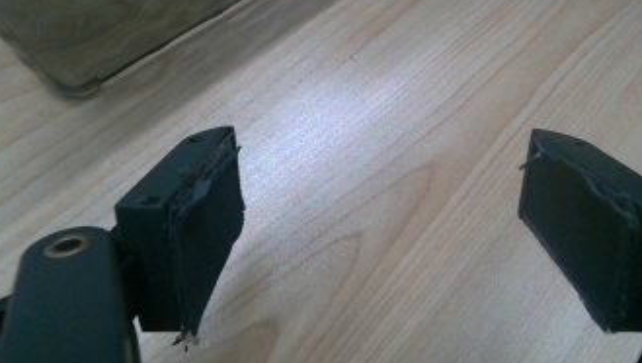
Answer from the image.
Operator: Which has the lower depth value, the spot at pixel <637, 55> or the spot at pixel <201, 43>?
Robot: The spot at pixel <201, 43>.
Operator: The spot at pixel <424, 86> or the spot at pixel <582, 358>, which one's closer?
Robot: The spot at pixel <582, 358>.
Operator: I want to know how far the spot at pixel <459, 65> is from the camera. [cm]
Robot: 17.6 cm.
